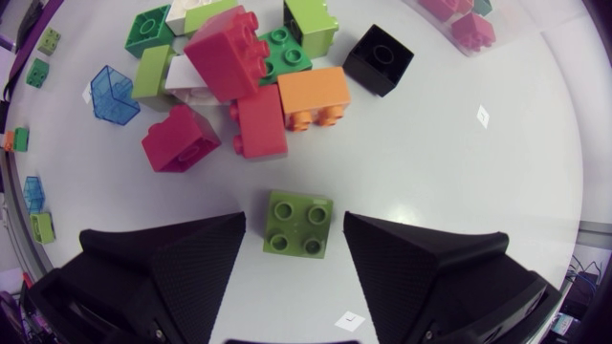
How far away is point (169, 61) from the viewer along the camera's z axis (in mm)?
95

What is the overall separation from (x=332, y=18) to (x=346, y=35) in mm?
37

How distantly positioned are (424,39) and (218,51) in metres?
0.158

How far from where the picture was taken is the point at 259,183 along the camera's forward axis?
0.122 m

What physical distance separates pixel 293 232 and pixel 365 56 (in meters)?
0.106

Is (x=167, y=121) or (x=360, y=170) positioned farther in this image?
(x=360, y=170)

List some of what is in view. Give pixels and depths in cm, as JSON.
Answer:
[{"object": "green brick", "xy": [298, 223], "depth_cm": 10.2}]

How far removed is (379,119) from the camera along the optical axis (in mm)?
127

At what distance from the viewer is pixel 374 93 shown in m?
0.128

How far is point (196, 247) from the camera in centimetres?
6.2

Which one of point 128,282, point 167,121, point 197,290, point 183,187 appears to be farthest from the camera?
point 183,187

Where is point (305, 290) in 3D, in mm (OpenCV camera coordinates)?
(5, 82, 119)

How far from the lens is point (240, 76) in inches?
3.12

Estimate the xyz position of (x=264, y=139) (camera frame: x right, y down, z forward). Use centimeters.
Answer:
(-1.4, -0.9, 9.2)

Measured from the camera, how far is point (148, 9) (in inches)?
4.90

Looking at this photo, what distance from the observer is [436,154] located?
0.129 metres

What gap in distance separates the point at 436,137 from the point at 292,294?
0.469 ft

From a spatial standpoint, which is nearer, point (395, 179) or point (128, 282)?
point (128, 282)
